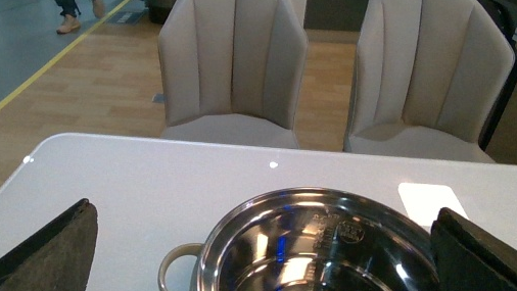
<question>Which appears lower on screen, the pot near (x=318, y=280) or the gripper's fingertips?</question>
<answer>the pot near (x=318, y=280)</answer>
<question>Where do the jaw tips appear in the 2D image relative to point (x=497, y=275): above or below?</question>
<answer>above</answer>
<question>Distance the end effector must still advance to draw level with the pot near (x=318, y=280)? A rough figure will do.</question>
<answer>approx. 9 inches</answer>
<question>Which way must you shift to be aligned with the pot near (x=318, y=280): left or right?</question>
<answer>right</answer>
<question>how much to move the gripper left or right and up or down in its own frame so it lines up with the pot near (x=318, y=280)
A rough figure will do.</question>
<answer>right 4 inches, down 12 inches</answer>
